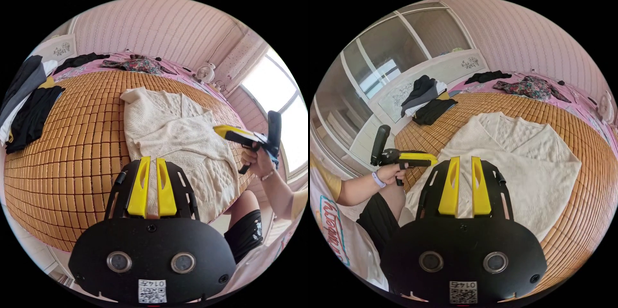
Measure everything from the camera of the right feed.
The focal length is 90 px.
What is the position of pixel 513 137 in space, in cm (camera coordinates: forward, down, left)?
(29.1, -6.9, -17.9)

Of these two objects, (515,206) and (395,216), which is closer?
(515,206)

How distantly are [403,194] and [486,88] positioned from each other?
3.337 feet

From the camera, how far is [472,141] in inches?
13.56

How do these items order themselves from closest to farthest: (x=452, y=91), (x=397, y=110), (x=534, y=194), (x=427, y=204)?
(x=427, y=204) → (x=534, y=194) → (x=397, y=110) → (x=452, y=91)

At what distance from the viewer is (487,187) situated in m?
0.075

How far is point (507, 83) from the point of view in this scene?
0.574 meters

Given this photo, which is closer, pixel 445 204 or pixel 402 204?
pixel 445 204

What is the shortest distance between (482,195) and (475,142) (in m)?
0.281

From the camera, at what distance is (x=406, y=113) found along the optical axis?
1.695 feet

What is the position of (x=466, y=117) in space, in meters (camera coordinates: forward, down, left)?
(0.467, -0.216, -0.012)

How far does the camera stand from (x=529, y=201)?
16.6cm

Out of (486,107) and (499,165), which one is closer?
(499,165)

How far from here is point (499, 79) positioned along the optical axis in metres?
0.768

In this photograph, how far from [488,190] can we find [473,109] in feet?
1.718

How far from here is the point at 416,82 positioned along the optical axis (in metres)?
0.462

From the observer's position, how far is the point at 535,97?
0.377 meters

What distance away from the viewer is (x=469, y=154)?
0.311m

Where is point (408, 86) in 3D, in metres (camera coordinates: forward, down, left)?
(0.691, -0.778, 0.612)

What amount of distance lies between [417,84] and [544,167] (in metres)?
0.824

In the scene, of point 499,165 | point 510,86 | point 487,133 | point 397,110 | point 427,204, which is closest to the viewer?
point 427,204

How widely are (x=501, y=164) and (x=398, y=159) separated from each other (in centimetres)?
28.1

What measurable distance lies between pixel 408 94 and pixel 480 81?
2.827 ft
